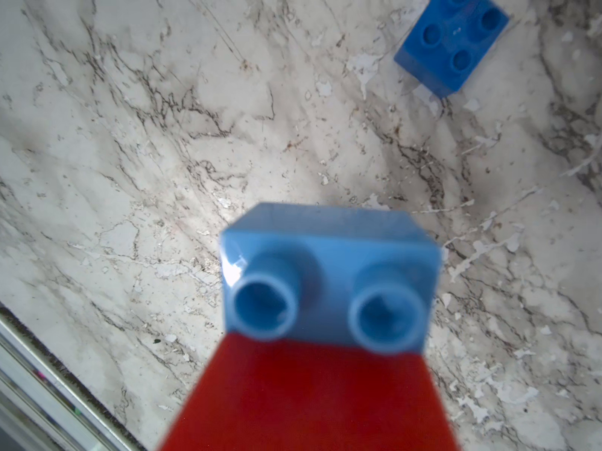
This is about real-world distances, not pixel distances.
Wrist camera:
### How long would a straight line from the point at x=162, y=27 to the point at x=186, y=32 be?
1.3 centimetres.

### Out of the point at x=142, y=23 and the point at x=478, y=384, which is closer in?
The point at x=142, y=23.

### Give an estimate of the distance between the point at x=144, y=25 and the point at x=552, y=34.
20.4 centimetres.

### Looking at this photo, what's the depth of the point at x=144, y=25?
13.6 centimetres.

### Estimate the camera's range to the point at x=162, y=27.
13.5 centimetres.

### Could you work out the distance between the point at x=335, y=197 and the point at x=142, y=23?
13.5 centimetres.

